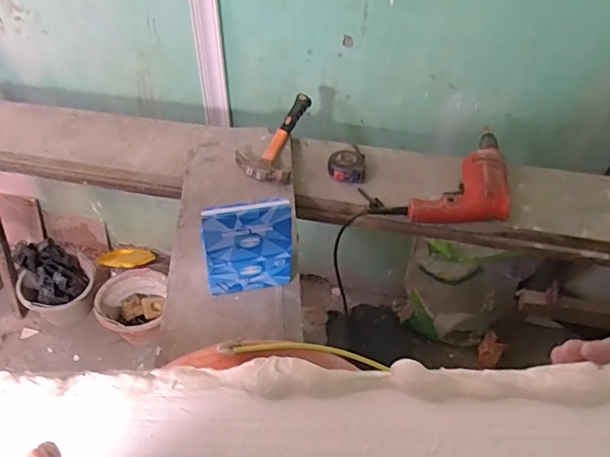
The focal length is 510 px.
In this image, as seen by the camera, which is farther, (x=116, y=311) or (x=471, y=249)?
(x=116, y=311)

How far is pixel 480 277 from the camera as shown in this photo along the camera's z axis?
1.568 m

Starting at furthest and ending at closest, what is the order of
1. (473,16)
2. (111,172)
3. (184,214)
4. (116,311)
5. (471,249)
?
(116,311) → (471,249) → (473,16) → (111,172) → (184,214)

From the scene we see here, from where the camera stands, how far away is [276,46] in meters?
1.251

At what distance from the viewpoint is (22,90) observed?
4.924 feet

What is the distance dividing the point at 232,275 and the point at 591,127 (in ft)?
3.085

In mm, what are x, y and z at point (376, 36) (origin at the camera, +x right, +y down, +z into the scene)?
(160, -443, 1217)

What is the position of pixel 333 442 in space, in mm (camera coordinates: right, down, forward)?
(12, 97, 228)

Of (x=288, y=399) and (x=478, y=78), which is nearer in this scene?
(x=288, y=399)

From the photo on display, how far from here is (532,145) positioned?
4.264 ft

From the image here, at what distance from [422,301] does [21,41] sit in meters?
1.404

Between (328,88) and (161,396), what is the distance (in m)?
1.164

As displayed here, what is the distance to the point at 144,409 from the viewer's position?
0.250m

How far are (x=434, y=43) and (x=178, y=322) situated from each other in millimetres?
884

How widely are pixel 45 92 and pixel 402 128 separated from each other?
1.028 metres

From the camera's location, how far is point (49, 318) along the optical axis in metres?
1.705

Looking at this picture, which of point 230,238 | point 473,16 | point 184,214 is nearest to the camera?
point 230,238

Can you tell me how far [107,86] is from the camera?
1439mm

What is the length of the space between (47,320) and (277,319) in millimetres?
1306

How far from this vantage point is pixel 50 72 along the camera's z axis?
1.447 m

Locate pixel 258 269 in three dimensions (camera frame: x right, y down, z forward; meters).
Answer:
(-0.071, 0.062, 0.759)

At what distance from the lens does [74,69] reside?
142.0cm

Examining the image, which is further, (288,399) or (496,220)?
(496,220)
